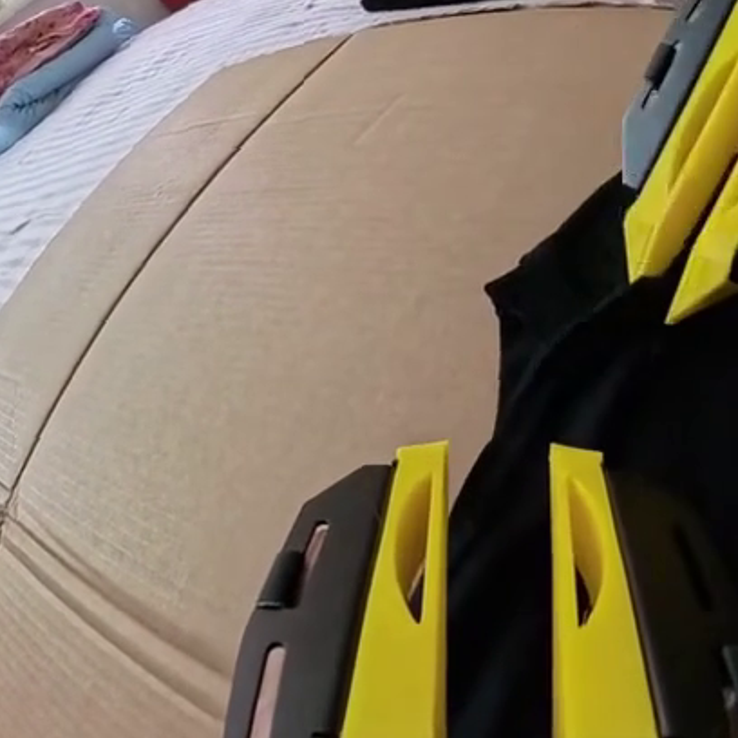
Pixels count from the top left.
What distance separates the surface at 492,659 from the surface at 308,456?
145 millimeters
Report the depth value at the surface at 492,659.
180 millimeters
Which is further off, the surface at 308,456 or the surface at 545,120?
the surface at 545,120
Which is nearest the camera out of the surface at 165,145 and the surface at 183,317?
the surface at 183,317
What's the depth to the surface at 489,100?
428 millimeters
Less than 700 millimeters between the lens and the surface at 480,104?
yep
